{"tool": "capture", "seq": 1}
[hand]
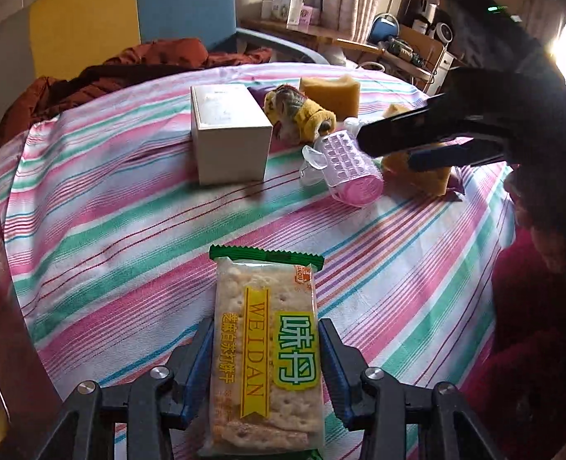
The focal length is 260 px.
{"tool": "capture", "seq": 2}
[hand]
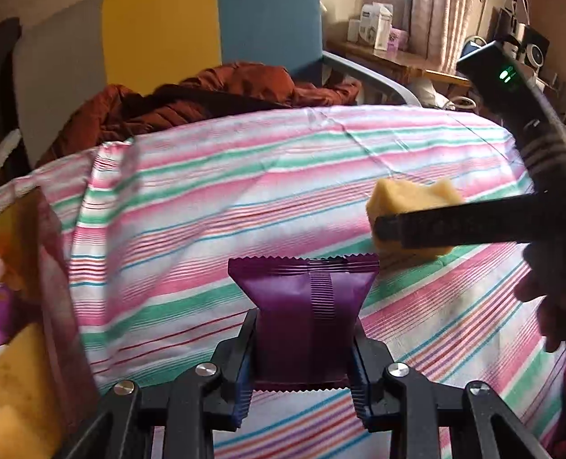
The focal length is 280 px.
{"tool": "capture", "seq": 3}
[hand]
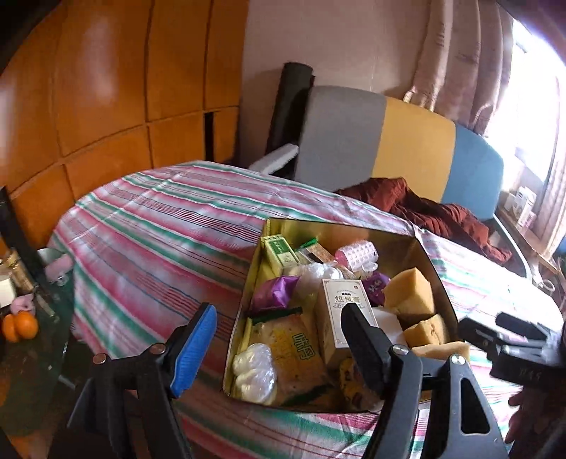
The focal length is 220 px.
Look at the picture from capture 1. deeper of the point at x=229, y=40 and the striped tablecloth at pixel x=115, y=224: The point at x=229, y=40
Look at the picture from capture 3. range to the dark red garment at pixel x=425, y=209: 22.4 inches
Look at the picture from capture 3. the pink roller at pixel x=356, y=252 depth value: 12.7 inches
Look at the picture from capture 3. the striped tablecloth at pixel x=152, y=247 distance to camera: 13.8 inches
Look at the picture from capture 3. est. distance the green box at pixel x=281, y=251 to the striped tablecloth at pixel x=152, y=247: 9.3 inches
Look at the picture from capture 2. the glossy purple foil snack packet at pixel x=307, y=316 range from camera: 3.6 inches
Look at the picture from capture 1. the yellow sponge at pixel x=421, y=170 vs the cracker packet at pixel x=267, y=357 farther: The yellow sponge
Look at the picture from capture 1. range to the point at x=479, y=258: 7.8 inches
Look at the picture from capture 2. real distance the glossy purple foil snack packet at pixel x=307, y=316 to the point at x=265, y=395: 3.3 inches
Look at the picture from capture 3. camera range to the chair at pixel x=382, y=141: 33.1 inches
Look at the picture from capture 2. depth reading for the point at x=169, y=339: 6.4 inches
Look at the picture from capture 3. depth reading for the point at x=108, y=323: 8.7 inches
